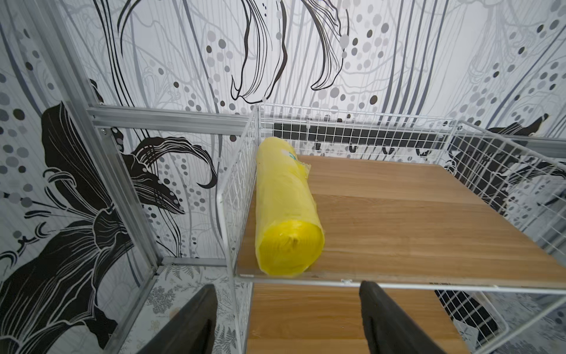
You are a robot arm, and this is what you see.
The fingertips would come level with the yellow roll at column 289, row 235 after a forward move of 1.6 inches.
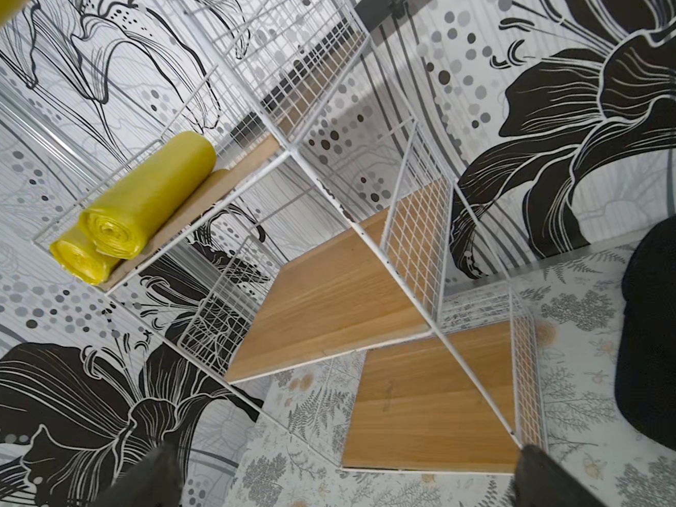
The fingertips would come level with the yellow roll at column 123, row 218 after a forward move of 7.4 inches.
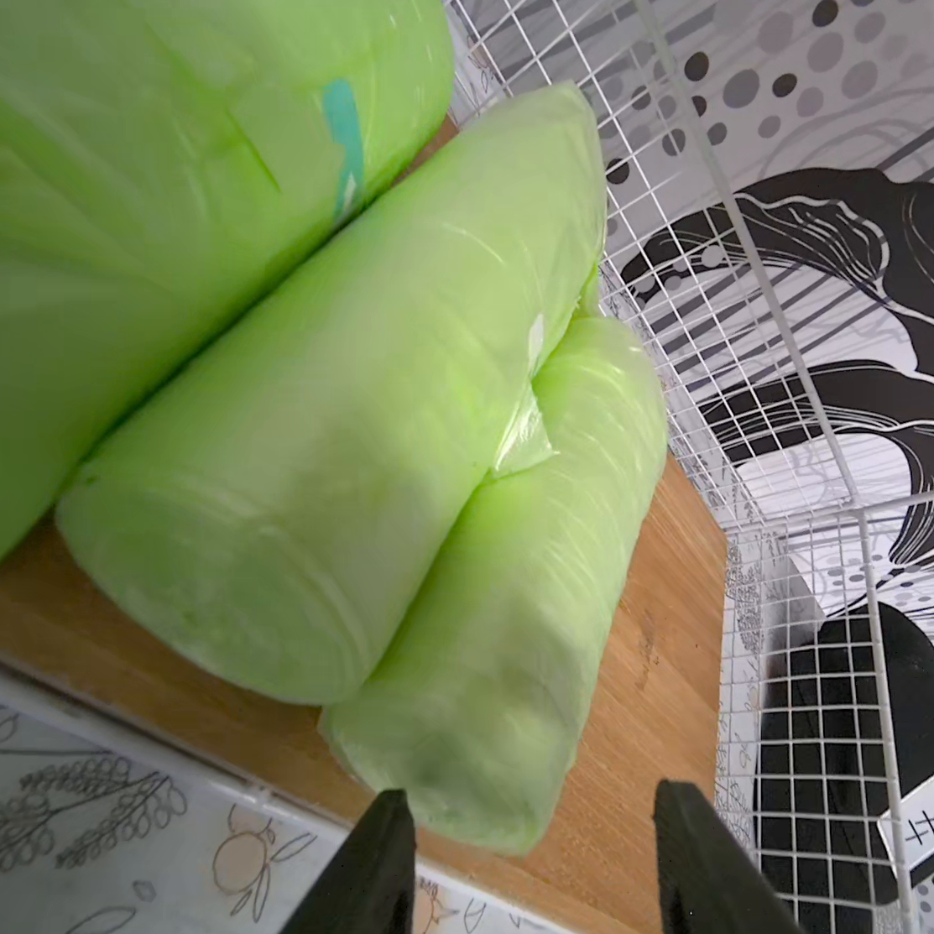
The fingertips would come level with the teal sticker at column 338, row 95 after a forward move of 1.9 inches.
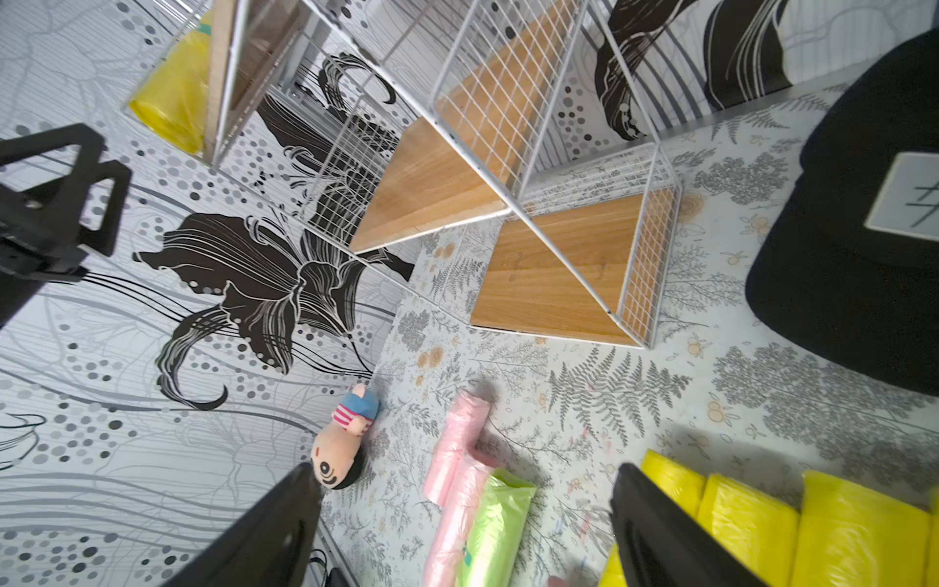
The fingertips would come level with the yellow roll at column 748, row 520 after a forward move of 2.9 inches.
